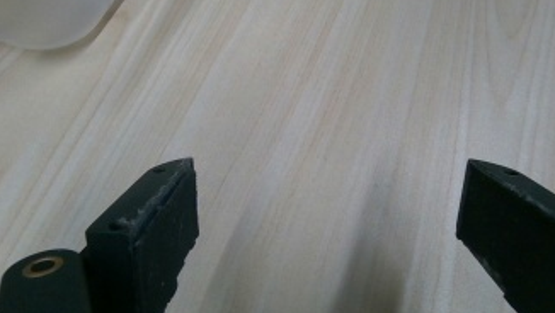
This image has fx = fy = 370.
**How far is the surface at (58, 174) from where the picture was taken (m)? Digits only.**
0.135

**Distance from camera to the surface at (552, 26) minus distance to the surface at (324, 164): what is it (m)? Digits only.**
0.032

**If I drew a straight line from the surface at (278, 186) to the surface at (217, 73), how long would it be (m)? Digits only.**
0.055

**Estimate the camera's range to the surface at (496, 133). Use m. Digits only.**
0.145

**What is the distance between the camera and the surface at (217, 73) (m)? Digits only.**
0.155

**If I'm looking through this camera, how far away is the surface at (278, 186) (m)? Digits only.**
0.134

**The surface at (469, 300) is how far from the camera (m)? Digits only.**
0.119

